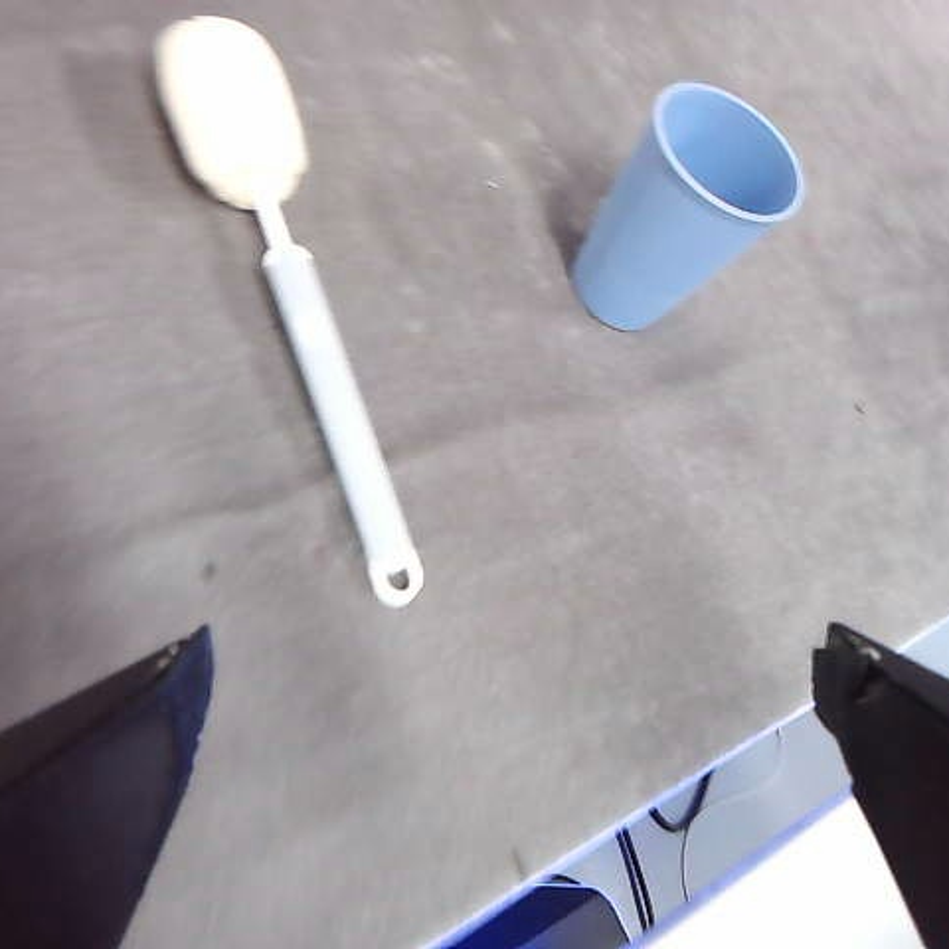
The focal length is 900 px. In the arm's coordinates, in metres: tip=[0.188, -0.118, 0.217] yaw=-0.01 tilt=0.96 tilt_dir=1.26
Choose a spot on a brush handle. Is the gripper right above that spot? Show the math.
Brush handle: at (396, 572)
Going straight down, the gripper lands at: (272, 861)
Gap right in the picture ≈ 0.032 m
Gap up in the picture ≈ 0.107 m
Picture right, in the arm's axes = (cos(yaw), sin(yaw)) = (cos(-0.01), sin(-0.01)) = (1.000, -0.010)
Picture up, in the arm's axes = (-sin(yaw), cos(yaw)) = (0.010, 1.000)
Move = gap right · picture right + gap up · picture up = 0.032 · (1.000, -0.010) + 0.107 · (0.010, 1.000) = (0.033, 0.107) m
Target = tip + move = (0.188, -0.118) + (0.033, 0.107) = (0.221, -0.011) m
Distance to move = √(0.033² + 0.107²) = 0.112 m
Lined up (within 0.02 m)? 0.112 ≥ 0.02, so no
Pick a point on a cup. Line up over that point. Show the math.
Cup: at (722, 157)
Going straight down, the gripper lands at: (272, 861)
Gap right in the picture ≈ 0.153 m
Gap up in the picture ≈ 0.310 m
Picture right, in the arm's axes = (cos(yaw), sin(yaw)) = (cos(-0.01), sin(-0.01)) = (1.000, -0.010)
Picture up, in the arm's axes = (-sin(yaw), cos(yaw)) = (0.010, 1.000)
Move = gap right · picture right + gap up · picture up = 0.153 · (1.000, -0.010) + 0.310 · (0.010, 1.000) = (0.156, 0.308) m
Target = tip + move = (0.188, -0.118) + (0.156, 0.308) = (0.344, 0.190) m
Distance to move = √(0.156² + 0.308²) = 0.345 m
Lined up to begin with (within 0.02 m)? 0.345 ≥ 0.02, so no
